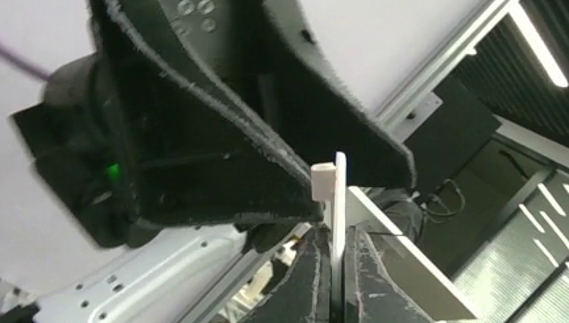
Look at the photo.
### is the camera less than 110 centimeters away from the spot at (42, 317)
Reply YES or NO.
YES

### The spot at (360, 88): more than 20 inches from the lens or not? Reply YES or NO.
YES

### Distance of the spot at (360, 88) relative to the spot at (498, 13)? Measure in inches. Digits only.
10.1

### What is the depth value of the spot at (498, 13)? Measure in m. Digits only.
0.860

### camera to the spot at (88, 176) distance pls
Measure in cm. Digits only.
34.5

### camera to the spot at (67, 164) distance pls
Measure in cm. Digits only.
34.6

